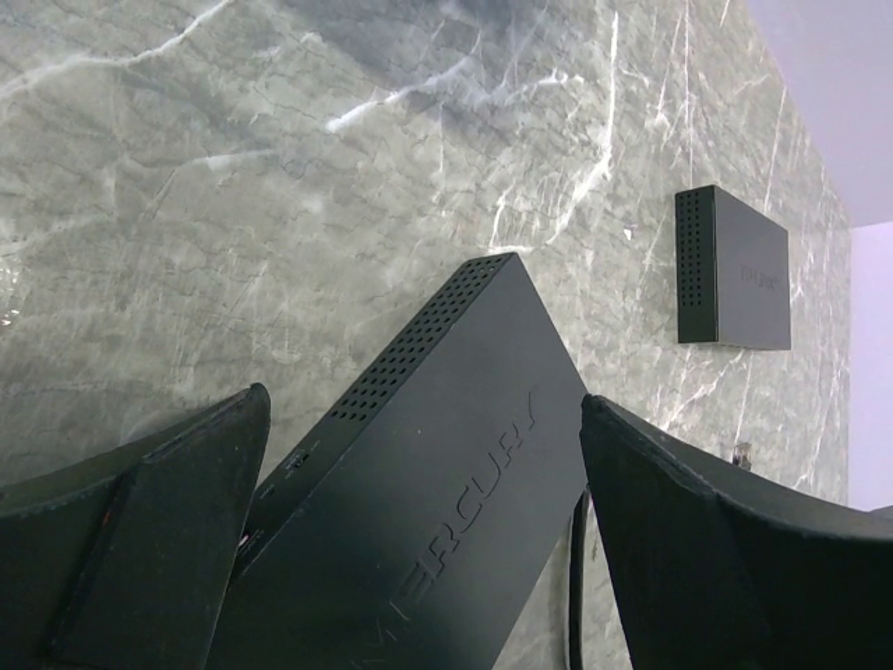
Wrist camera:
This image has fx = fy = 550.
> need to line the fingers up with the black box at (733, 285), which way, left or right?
right
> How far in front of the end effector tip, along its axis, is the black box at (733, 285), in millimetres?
174 mm
